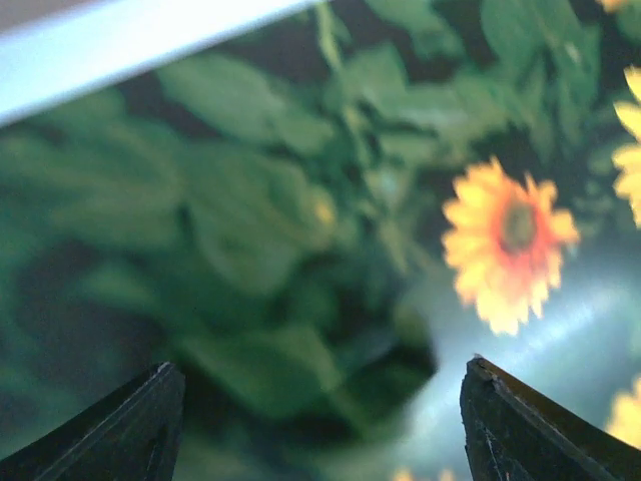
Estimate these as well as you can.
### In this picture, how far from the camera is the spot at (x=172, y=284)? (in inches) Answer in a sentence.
The camera sees the spot at (x=172, y=284) at a depth of 3.7 inches.

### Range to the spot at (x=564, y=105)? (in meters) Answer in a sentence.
The spot at (x=564, y=105) is at a depth of 0.108 meters.

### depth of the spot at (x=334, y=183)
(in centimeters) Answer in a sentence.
The depth of the spot at (x=334, y=183) is 10.0 centimeters.

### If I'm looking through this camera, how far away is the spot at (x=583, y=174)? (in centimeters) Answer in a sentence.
The camera is separated from the spot at (x=583, y=174) by 11.0 centimeters.

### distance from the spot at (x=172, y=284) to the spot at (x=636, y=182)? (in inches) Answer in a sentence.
Measured point to point, the spot at (x=172, y=284) and the spot at (x=636, y=182) are 5.2 inches apart.

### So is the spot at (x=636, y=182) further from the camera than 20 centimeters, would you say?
nope

